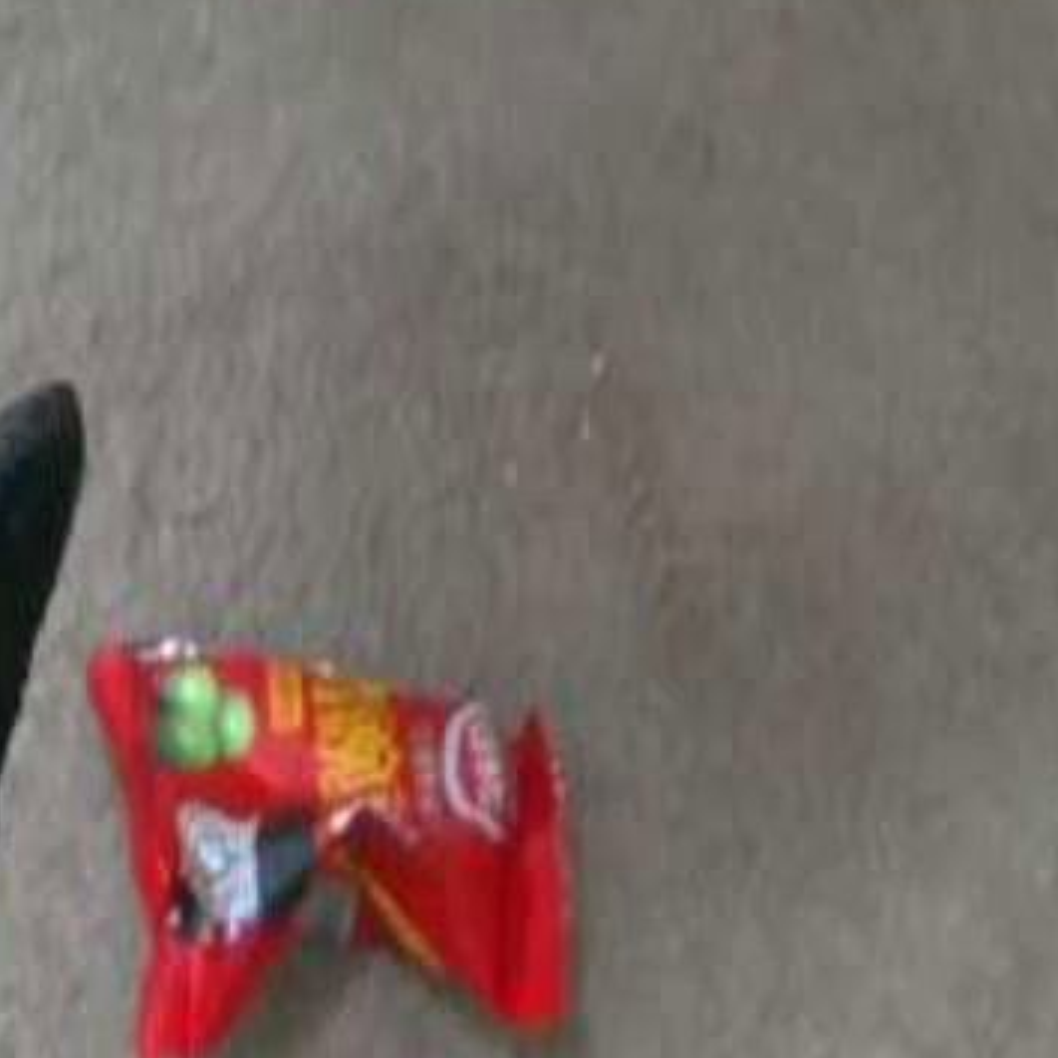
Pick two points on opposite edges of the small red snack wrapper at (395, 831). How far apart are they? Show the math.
Physical size: about 6.3 cm
Endpoints: (130, 851), (559, 819)
Size in pixels = sqrt((559 - 130)^2 + (851 - 819)^2) = 430 px
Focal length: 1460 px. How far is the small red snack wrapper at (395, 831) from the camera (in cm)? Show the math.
Depth = focal length * physical size / size in pixels = 1460 * 6.3 / 430 = 21.4 cm
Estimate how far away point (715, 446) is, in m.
0.238
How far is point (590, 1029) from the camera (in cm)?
21.8
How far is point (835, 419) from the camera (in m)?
0.238
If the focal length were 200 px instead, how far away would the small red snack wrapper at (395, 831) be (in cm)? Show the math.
Depth = focal length * physical size / size in pixels = 200 * 6.3 / 430 = 2.9 cm
